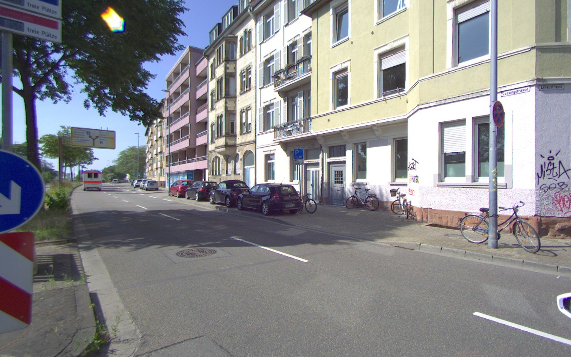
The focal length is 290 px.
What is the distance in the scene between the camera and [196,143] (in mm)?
36132

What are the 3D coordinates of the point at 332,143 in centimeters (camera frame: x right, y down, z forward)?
(261, -207, 1716)

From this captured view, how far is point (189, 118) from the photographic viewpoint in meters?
36.3

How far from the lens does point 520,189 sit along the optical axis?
328 inches

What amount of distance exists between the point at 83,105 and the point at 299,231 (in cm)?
1250

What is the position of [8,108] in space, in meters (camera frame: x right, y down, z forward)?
(-6.67, -1.65, 7.00)

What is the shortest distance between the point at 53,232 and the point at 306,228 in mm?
7193

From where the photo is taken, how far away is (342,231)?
31.3ft

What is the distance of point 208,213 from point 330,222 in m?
5.99

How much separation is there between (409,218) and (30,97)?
1589cm

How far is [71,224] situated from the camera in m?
9.23

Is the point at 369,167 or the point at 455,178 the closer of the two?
the point at 455,178

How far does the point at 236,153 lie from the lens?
2707 cm

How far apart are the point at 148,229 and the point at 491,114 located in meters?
9.72

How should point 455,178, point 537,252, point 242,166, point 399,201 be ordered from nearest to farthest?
point 537,252, point 455,178, point 399,201, point 242,166

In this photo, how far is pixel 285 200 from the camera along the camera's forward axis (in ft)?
42.9

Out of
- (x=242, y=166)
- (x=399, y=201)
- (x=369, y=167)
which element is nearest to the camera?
(x=399, y=201)

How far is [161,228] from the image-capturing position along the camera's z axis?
9.14 metres

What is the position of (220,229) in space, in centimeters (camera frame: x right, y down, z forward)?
(-212, 147, 924)

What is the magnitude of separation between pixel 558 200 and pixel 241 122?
22.3 m

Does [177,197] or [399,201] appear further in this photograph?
[177,197]

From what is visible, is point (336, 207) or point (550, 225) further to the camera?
point (336, 207)

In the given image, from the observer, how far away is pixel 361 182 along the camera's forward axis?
1522 centimetres
